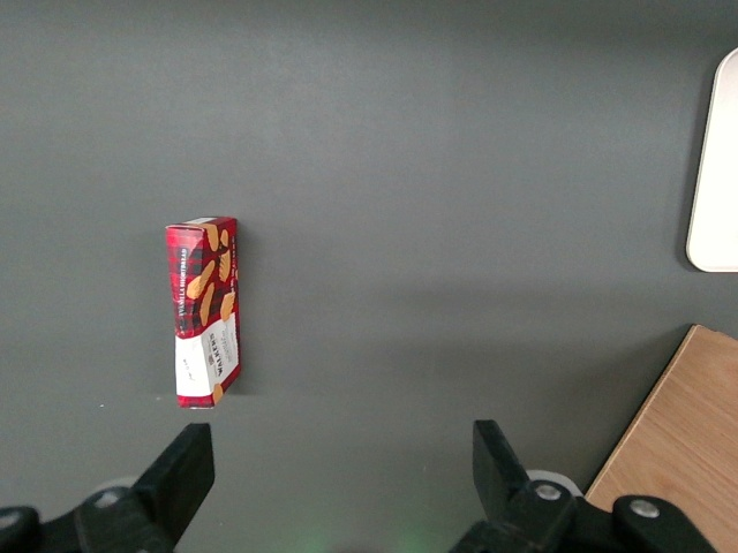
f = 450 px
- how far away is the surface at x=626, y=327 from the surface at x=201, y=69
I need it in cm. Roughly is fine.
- 60 cm
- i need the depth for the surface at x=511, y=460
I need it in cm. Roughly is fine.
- 11 cm
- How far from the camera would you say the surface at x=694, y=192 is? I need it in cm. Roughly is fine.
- 54 cm
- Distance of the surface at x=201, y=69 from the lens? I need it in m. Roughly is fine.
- 0.50 m
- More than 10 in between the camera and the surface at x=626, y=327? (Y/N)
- Y
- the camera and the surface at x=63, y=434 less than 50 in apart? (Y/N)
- Y
